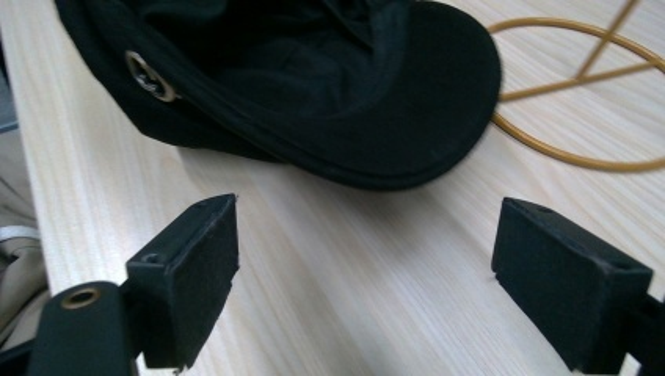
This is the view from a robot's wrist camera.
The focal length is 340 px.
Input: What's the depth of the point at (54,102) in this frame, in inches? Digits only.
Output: 8.9
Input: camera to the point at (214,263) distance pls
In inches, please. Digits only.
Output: 3.2
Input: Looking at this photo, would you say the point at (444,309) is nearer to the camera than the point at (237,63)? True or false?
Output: true
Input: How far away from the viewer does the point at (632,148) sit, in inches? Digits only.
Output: 8.3
